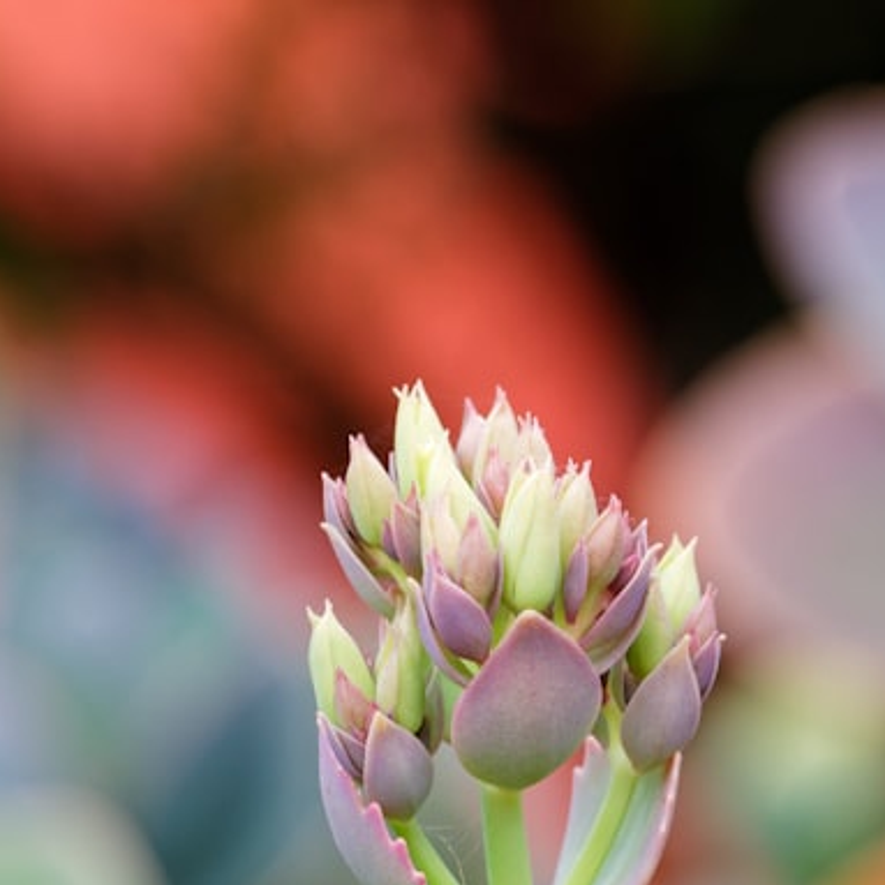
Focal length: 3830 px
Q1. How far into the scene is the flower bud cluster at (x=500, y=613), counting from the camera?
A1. Looks like 8.8 inches.

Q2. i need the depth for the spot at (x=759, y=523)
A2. Roughly 17.5 inches.

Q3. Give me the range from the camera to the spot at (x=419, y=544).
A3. Depth: 8.8 inches.

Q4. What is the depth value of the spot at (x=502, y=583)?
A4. The depth is 8.8 inches.

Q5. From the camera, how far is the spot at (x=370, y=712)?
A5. 8.8 inches.

